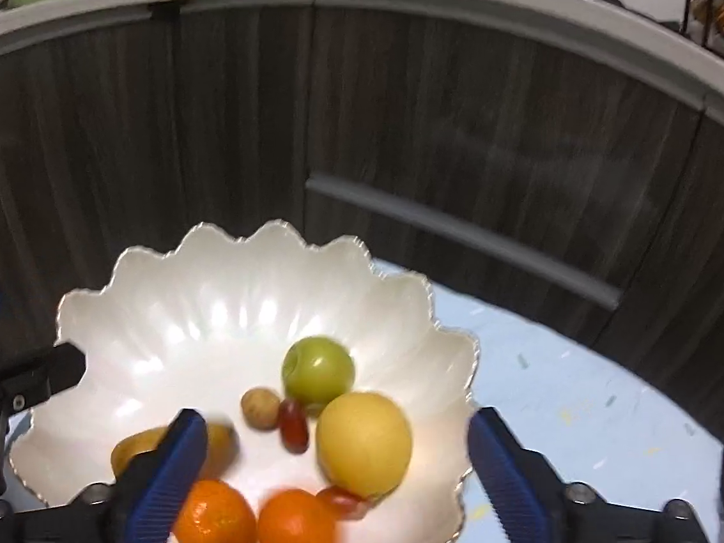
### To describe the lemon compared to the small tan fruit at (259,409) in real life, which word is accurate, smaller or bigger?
bigger

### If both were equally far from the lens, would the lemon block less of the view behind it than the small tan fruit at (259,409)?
no

